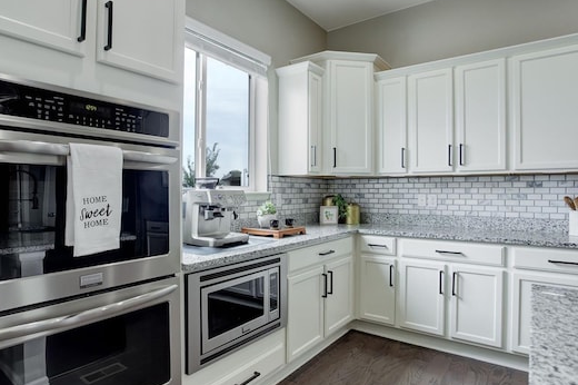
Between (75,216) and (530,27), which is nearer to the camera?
(75,216)

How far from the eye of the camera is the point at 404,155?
3.35m

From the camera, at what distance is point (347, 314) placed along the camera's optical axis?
10.1 ft

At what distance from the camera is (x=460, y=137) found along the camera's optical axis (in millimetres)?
3083

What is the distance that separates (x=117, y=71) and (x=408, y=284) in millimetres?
2574

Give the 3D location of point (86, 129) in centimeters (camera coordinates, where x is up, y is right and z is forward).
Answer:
(22, -70, 125)

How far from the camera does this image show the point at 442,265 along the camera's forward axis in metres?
2.84

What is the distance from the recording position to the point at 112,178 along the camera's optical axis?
127cm

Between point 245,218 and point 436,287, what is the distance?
158cm

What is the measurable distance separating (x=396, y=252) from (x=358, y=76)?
1642 millimetres

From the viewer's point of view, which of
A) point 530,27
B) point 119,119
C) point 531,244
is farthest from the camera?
point 530,27

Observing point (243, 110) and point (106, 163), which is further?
point (243, 110)

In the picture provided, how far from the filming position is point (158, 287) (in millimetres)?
1487

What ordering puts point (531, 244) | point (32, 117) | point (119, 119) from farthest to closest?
1. point (531, 244)
2. point (119, 119)
3. point (32, 117)

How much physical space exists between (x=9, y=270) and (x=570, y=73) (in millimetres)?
3447

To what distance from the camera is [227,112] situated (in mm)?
2987

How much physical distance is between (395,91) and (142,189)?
267cm

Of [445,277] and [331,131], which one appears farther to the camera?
[331,131]

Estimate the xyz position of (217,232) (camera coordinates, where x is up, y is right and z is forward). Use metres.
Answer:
(-0.24, -0.45, 2.26)

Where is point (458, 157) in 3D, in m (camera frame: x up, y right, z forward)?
(0.29, 1.40, 3.10)

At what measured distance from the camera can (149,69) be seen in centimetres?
147

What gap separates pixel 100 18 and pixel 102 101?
0.30 meters

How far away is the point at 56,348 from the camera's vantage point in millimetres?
1171
